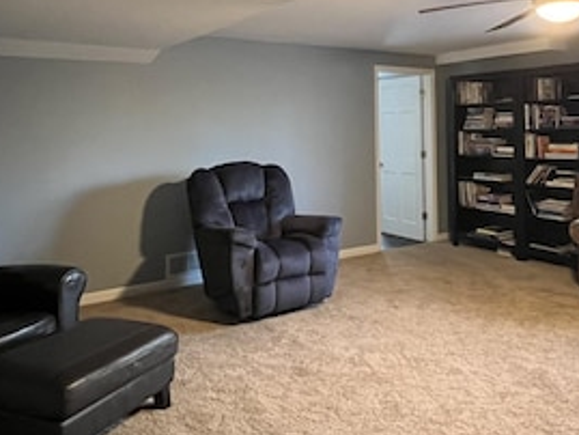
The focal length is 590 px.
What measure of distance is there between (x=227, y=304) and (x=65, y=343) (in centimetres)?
169

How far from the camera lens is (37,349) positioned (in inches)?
105

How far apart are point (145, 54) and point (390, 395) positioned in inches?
127

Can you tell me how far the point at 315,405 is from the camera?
119 inches

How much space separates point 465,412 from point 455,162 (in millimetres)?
4001

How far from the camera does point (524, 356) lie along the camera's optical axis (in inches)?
138

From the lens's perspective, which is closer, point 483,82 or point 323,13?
point 323,13

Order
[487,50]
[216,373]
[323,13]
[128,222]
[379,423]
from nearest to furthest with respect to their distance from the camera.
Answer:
[379,423] < [216,373] < [323,13] < [128,222] < [487,50]

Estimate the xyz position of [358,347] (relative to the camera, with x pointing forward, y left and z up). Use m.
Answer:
(3.74, -0.43, -0.75)

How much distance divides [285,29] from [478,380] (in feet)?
10.0

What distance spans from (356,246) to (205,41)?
8.48 ft

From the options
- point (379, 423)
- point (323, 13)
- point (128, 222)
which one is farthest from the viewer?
point (128, 222)

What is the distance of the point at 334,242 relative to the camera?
180 inches

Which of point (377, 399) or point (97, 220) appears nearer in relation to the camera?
point (377, 399)

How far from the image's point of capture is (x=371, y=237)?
20.7 feet

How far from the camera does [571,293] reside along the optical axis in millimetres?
4682

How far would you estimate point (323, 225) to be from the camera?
15.2 ft

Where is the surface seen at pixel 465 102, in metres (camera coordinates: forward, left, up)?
(6.27, -1.96, 1.29)

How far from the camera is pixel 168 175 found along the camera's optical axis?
16.7 ft

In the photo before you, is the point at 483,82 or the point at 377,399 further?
the point at 483,82

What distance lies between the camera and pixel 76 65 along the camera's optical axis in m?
4.57

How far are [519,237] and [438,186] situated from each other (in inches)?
48.6

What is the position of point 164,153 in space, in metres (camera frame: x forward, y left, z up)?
(5.03, 1.03, 0.57)
